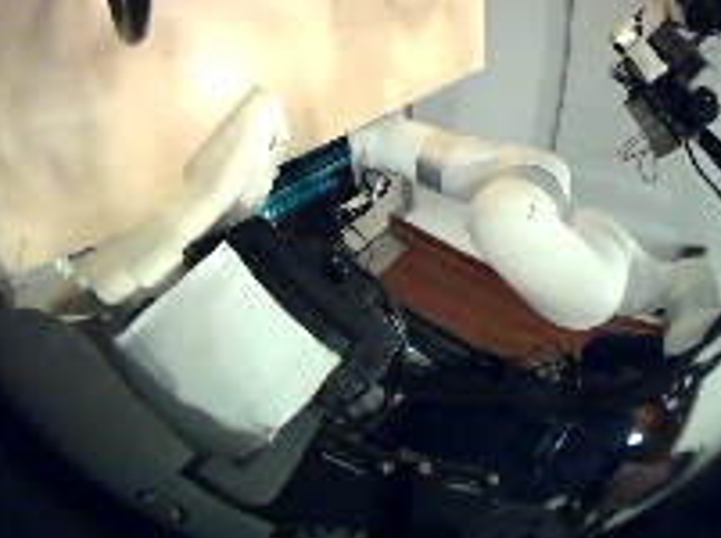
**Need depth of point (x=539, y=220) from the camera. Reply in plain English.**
The scene depth at point (x=539, y=220) is 0.24 meters.

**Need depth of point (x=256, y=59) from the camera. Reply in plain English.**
The scene depth at point (x=256, y=59) is 0.21 meters.

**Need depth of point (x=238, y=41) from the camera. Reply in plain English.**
The scene depth at point (x=238, y=41) is 0.19 meters.

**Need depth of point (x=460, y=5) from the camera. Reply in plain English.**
The scene depth at point (x=460, y=5) is 0.32 meters.

